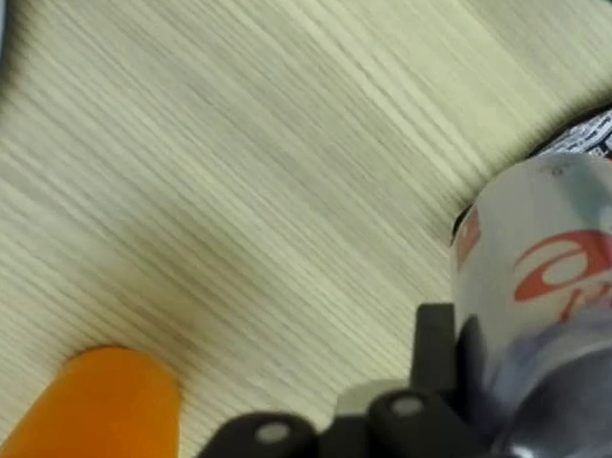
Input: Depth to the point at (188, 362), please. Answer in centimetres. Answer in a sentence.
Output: The camera is separated from the point at (188, 362) by 40.8 centimetres.
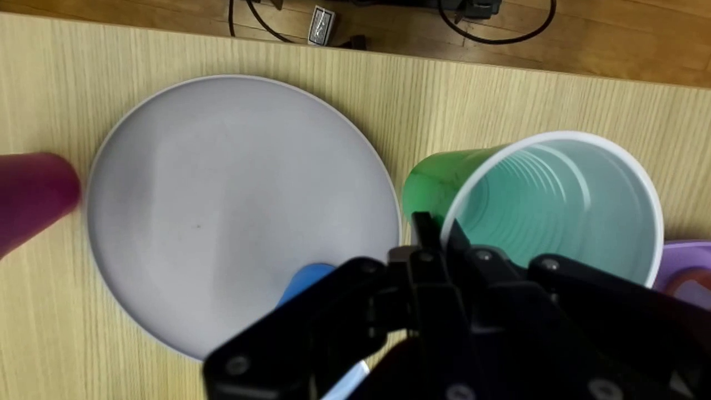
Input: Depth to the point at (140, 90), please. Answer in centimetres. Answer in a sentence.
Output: The camera is separated from the point at (140, 90) by 33.3 centimetres.
